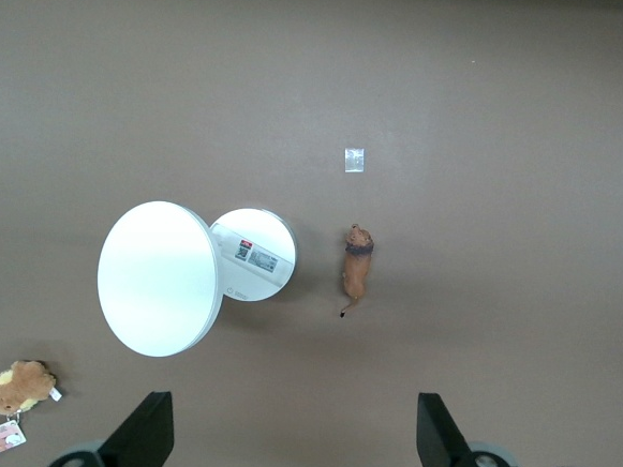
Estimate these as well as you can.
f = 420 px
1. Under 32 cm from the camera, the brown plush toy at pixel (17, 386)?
No
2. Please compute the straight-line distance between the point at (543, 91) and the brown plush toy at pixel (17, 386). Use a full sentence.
The point at (543, 91) and the brown plush toy at pixel (17, 386) sit about 78.3 cm from each other.
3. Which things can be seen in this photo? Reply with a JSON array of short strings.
["large white round object", "smaller white round object with a printed label", "small brown animal figure", "brown and cream plush with tags", "small shiny square patch", "two dark gripper fingers"]
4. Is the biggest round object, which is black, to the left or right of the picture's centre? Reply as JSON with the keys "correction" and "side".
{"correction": "The biggest round object is white, not black", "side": "left"}
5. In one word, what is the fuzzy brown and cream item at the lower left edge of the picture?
Plush
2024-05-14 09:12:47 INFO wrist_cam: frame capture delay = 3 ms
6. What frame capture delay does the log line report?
3 ms
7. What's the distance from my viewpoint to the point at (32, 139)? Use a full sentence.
The depth of the point at (32, 139) is 55.0 cm.
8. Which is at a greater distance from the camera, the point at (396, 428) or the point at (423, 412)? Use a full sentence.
Seen from the camera, of the point at (396, 428) and the point at (423, 412) the further one is the point at (396, 428).
